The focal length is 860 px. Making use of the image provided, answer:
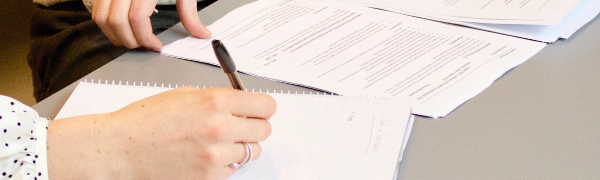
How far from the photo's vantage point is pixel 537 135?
0.69m

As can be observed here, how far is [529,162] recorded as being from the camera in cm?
65

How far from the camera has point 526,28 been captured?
0.89m

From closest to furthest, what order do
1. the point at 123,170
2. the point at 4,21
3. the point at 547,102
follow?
the point at 123,170, the point at 547,102, the point at 4,21

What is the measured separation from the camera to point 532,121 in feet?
2.32

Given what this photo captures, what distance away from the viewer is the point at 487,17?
2.97 ft

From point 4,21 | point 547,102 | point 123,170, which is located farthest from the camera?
point 4,21

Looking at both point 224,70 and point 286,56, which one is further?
point 286,56

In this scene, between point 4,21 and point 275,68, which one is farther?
point 4,21

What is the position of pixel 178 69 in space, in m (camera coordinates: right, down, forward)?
(-0.12, -0.02, 0.82)

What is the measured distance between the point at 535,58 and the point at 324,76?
0.20 m

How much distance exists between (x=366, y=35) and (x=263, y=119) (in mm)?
265

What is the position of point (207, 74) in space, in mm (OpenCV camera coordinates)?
(-88, -15, 809)

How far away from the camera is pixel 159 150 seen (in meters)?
0.61

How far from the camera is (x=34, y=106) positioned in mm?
751

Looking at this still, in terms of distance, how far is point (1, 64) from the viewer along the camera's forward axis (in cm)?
125

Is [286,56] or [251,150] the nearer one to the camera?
[251,150]

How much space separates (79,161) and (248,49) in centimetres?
28

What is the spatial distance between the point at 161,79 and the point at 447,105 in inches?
10.3

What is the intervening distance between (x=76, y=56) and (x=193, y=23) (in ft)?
0.77

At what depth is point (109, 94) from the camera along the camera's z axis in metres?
0.75

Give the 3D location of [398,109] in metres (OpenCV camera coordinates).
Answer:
(0.08, 0.02, 0.71)

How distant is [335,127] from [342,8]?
11.5 inches
